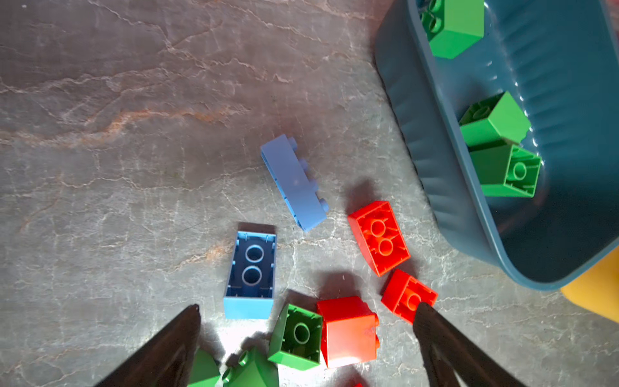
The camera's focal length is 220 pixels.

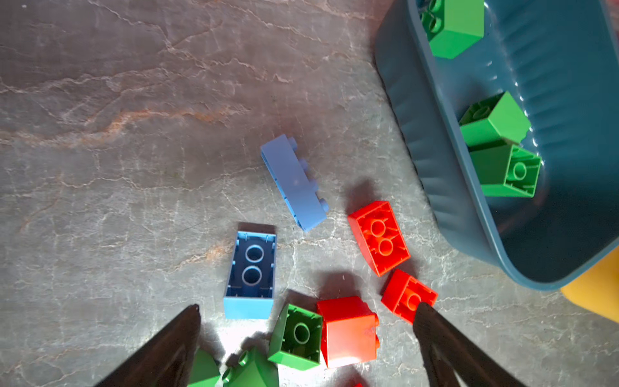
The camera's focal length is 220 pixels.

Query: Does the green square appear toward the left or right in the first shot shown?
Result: Right
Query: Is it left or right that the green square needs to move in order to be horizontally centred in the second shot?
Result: Left
